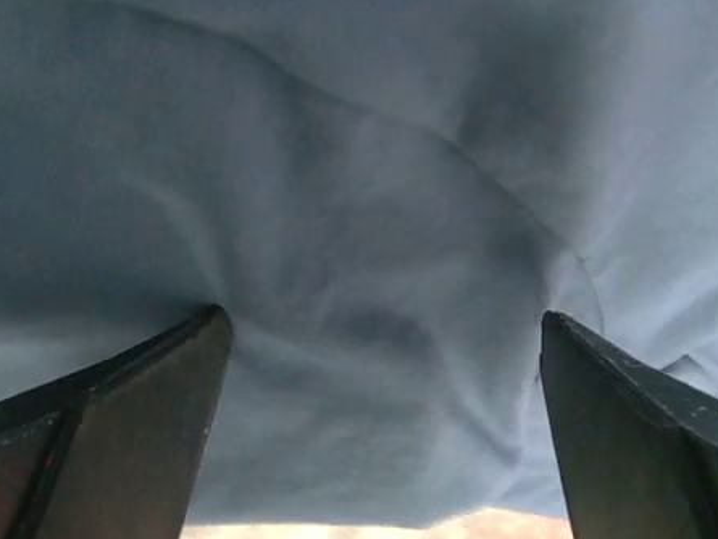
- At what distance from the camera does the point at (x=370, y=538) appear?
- 30.2 centimeters.
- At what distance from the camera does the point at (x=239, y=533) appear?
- 25.2 centimeters.
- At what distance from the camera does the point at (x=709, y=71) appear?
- 12.7 centimeters.
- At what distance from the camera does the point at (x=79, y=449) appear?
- 9.0 centimeters.
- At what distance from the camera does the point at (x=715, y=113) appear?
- 13.5 centimeters.
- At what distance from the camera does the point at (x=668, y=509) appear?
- 7.6 centimeters.
